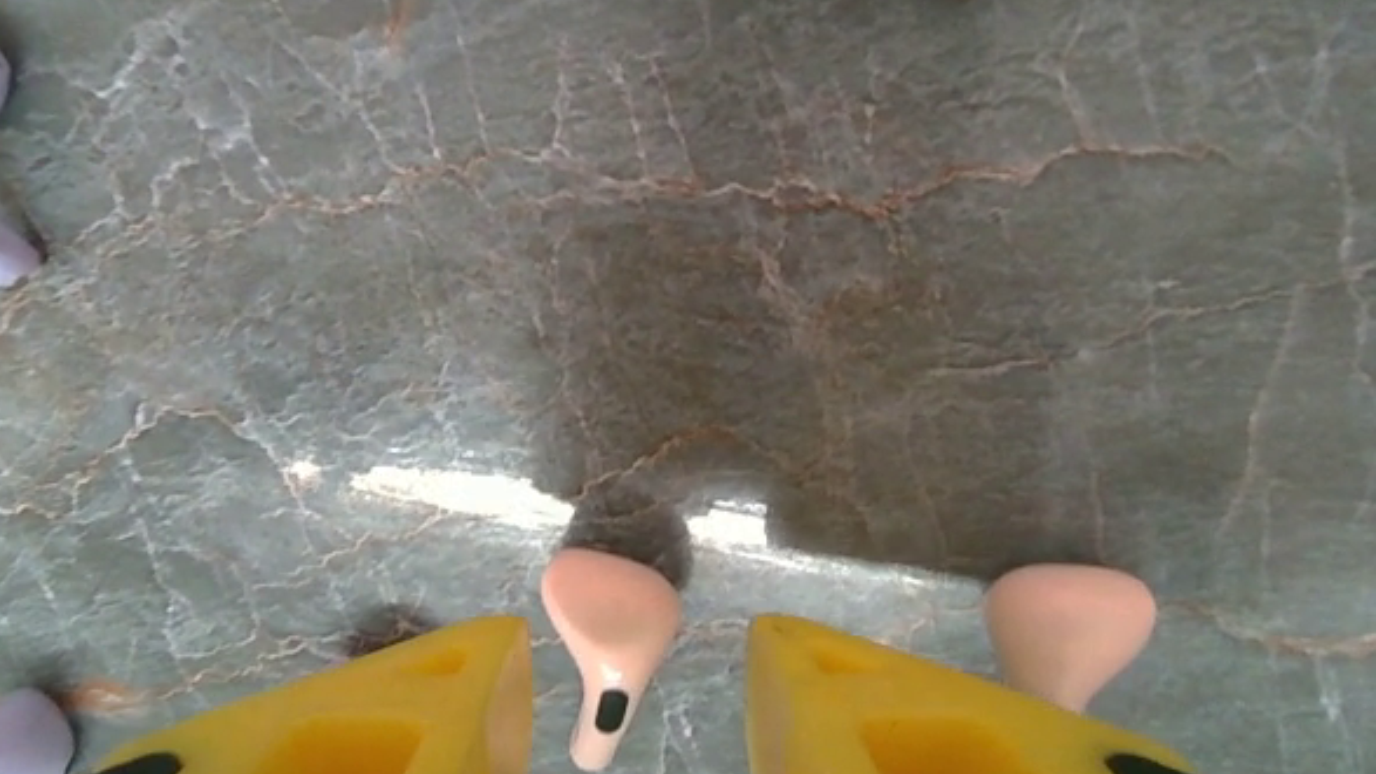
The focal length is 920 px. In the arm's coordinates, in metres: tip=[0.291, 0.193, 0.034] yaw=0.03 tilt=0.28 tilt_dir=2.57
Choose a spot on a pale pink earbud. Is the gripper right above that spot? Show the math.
Pale pink earbud: at (608, 629)
Spot straight below the gripper: (667, 575)
Offset right in the picture ~ -0.005 m
Offset up in the picture ~ -0.005 m
Picture right, in the arm's axes = (cos(yaw), sin(yaw)) = (cos(0.03), sin(0.03)) = (1.000, 0.030)
Picture up, in the arm's axes = (-sin(yaw), cos(yaw)) = (-0.030, 1.000)
Move = offset right * picture right + offset up * picture up = -0.005 * (1.000, 0.030) + (-0.005) * (-0.030, 1.000) = (-0.005, -0.005) m
Target = tip + move = (0.291, 0.193) + (-0.005, -0.005) = (0.286, 0.188) m
Distance to move = sqrt((-0.005)**2 + (-0.005)**2) = 0.007 m
Lined up (within 0.02 m)? 0.007 < 0.02, so yes
